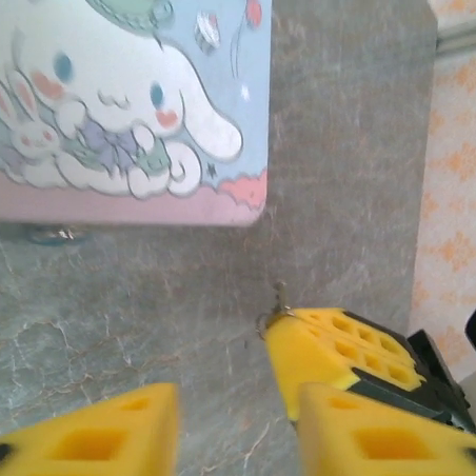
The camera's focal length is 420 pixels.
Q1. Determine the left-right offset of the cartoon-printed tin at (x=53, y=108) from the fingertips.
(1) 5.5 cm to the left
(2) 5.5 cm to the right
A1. 1

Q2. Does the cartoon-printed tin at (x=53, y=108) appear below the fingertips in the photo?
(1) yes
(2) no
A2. 2

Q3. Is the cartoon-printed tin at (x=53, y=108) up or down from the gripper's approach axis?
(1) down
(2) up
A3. 2

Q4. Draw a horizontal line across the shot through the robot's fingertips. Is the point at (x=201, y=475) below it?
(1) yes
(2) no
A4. 1

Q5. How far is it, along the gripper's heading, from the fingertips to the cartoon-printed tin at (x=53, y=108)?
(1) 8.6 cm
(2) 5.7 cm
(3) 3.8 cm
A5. 2

